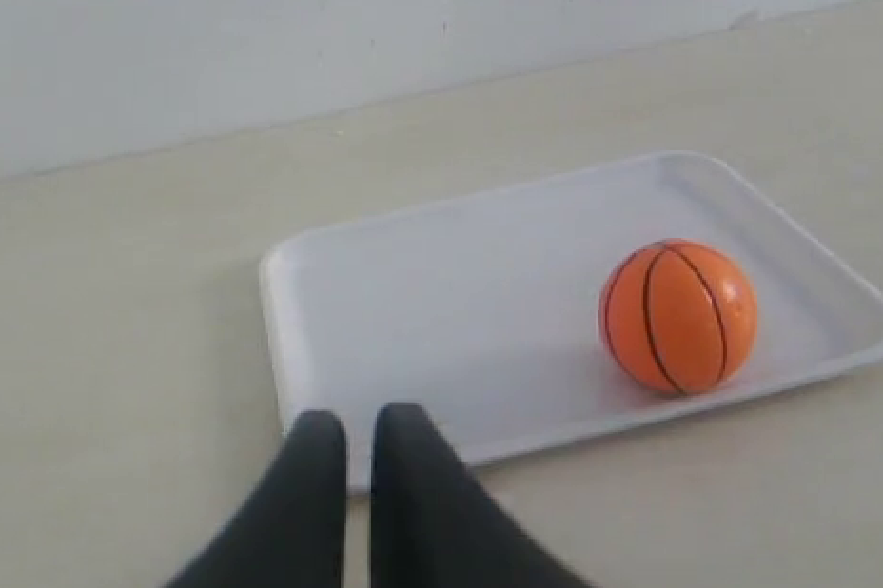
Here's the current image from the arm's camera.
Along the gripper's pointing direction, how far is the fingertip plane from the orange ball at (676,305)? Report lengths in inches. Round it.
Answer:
About 9 inches.
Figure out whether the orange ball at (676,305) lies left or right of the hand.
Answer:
Hmm, right.
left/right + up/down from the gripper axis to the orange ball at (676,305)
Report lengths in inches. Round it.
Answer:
Move the gripper 5 inches right and 3 inches down.
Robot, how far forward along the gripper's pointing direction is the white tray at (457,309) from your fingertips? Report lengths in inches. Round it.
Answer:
Around 13 inches to go.
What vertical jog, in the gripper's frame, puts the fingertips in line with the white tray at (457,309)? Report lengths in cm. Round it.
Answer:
In the tool frame, the vertical correction needed to align with the white tray at (457,309) is 11 centimetres down.
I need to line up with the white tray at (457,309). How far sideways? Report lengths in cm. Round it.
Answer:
Best guess: 5 centimetres right.
